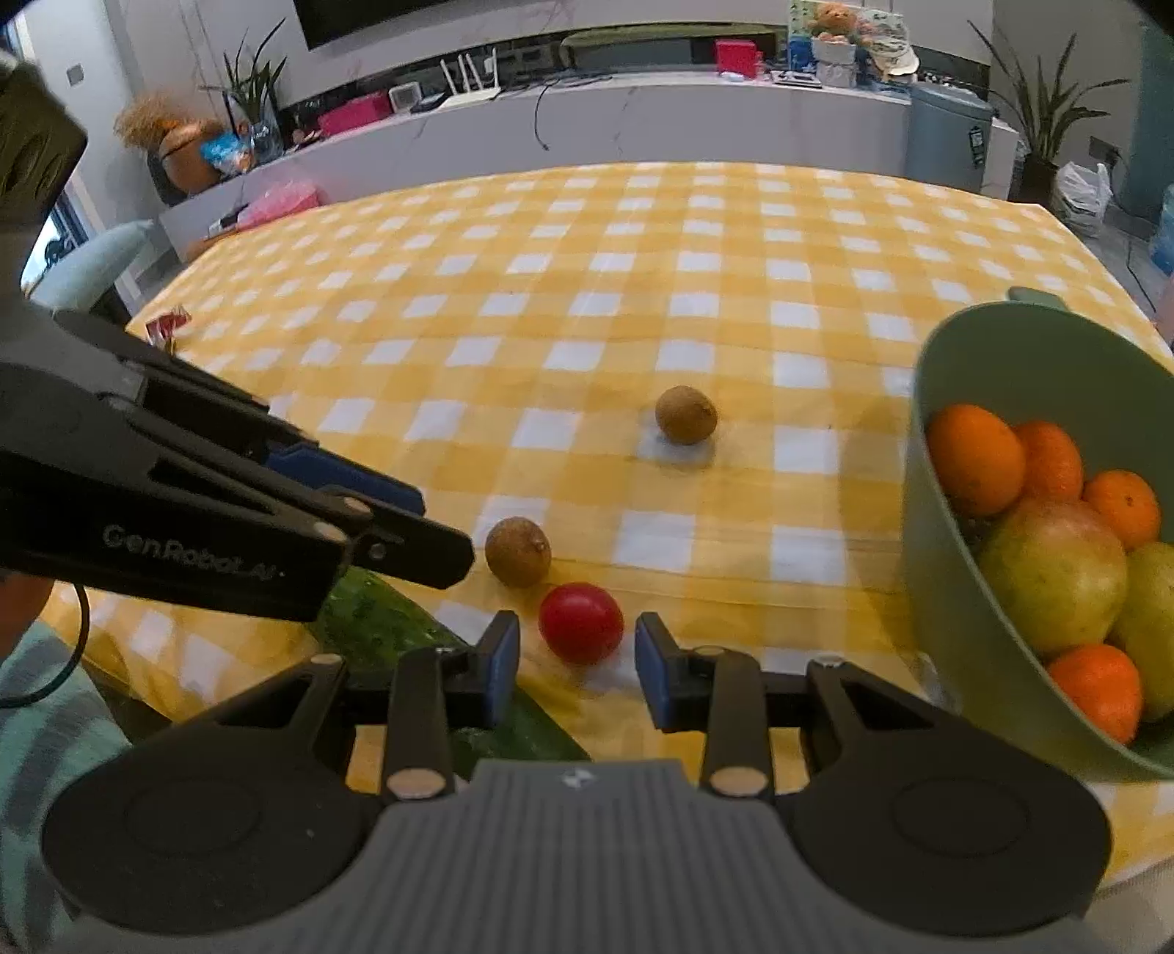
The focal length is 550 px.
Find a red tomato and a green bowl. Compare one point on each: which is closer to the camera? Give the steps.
Red tomato: pixel (580, 623), depth ≈ 18.2 cm
Green bowl: pixel (946, 587), depth ≈ 12.4 cm
Comparison: 12.4 < 18.2
Answer: green bowl
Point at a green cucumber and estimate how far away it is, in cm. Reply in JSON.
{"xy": [382, 624], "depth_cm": 17.3}
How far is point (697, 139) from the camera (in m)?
1.403
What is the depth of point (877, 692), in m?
0.075
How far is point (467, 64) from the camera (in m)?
1.455
